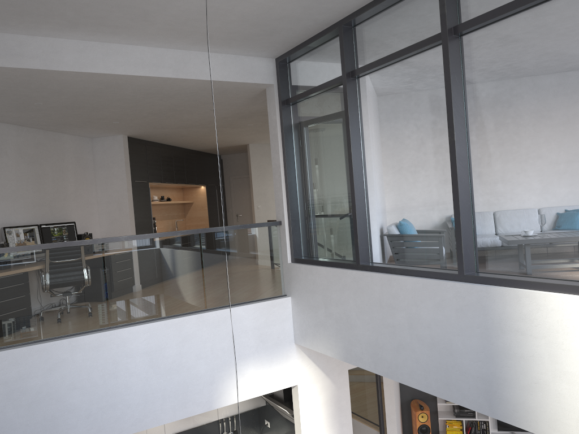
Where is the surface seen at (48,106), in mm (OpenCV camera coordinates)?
(-2917, -1340, 6080)

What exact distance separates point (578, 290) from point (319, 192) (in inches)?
116

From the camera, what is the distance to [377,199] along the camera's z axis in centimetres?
471

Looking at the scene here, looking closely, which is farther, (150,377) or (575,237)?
(150,377)

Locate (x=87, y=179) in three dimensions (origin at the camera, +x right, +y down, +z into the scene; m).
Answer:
(-3.42, -0.63, 8.51)

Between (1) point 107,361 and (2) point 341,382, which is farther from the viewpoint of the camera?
(2) point 341,382

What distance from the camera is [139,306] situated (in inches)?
201

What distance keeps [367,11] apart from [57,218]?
18.7ft

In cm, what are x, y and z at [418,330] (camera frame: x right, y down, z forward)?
(107, 94, 415)

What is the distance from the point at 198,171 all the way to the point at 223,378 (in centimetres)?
679

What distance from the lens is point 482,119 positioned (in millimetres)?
3658

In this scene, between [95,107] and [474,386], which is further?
[95,107]

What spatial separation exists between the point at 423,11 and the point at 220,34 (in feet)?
6.45

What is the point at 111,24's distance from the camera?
14.6ft

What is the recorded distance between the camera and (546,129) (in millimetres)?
3251

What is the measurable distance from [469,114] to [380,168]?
1075 mm

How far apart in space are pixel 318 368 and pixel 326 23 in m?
3.91

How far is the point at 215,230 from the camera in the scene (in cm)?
553

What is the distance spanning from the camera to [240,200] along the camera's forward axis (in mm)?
12923

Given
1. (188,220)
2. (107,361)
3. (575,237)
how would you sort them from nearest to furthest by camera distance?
1. (575,237)
2. (107,361)
3. (188,220)

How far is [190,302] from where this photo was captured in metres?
5.39

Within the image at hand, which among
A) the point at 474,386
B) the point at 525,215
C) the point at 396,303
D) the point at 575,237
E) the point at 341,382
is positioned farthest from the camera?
the point at 341,382

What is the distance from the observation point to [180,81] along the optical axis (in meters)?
5.39
